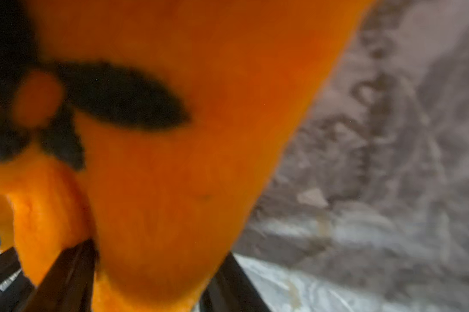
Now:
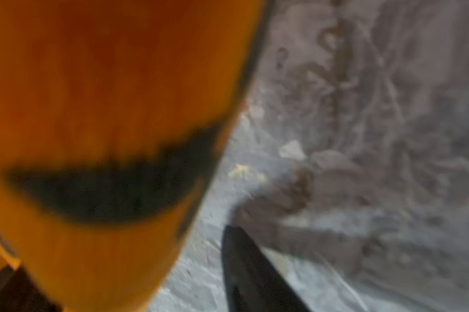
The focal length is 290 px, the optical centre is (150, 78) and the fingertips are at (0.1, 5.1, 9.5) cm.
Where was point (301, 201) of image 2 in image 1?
[320, 245]
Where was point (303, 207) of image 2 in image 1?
[322, 250]
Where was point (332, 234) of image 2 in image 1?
[352, 278]
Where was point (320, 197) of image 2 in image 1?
[341, 244]
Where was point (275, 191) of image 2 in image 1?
[291, 233]
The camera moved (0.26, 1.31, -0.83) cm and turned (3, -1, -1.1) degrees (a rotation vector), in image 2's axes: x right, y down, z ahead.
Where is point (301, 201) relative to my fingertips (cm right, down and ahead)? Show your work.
In image 1: (320, 245)
Lens distortion: small
Corrected for the turn = (320, 245) rotated by (-3, 1, 1.1) degrees = (329, 271)
Disparity in y = 271 - 201 = 70 px
Pixels from centre = 271 - 78 = 193 px
Depth = (focal length * move down - pixels from centre * move ahead) / disparity = (290 * 1.31 - 193 * (-0.83)) / 70 = (379.9 - (-160.19)) / 70 = 540.09 / 70 = 7.7 cm
Right of the camera ≈ 4.0 cm
Down from the camera ≈ 3.1 cm
Offset = (right, down, depth) - fingertips = (4.0, 3.1, 7.7) - (0.1, 5.1, 9.5) = (3.9, -2.0, -1.8) cm
If I closed now, would that point be between the fingertips? no
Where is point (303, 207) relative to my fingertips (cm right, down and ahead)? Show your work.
In image 1: (322, 250)
Lens distortion: small
Corrected for the turn = (322, 250) rotated by (-3, 1, 1.1) degrees = (331, 277)
Disparity in y = 277 - 207 = 70 px
Pixels from centre = 277 - 78 = 199 px
Depth = (focal length * move down - pixels from centre * move ahead) / disparity = (290 * 1.31 - 199 * (-0.83)) / 70 = (379.9 - (-165.17)) / 70 = 545.07 / 70 = 7.8 cm
Right of the camera ≈ 4.1 cm
Down from the camera ≈ 3.2 cm
Offset = (right, down, depth) - fingertips = (4.1, 3.2, 7.8) - (0.1, 5.1, 9.5) = (4.0, -1.9, -1.7) cm
If I closed now, would that point be between the fingertips? no
